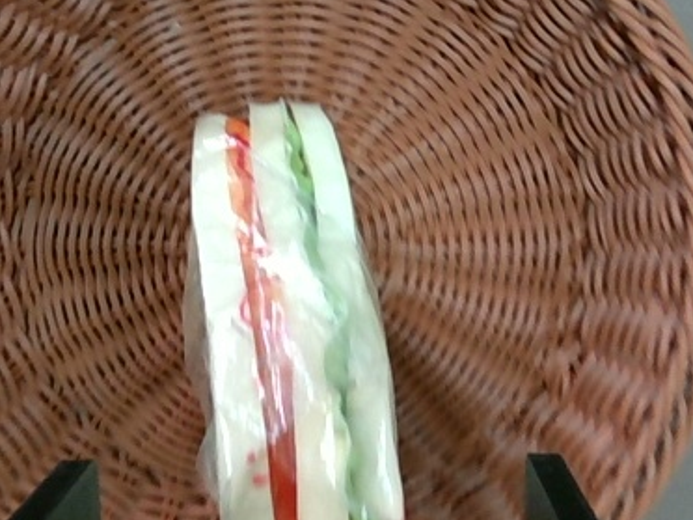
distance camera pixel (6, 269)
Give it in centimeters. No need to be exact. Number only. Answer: 28
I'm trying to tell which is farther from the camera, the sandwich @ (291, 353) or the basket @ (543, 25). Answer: basket
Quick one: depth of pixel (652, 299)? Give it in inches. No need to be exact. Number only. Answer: 10
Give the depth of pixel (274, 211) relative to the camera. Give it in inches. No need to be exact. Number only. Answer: 9
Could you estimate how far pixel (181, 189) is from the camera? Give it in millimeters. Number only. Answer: 272
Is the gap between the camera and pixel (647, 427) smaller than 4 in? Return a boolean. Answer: False
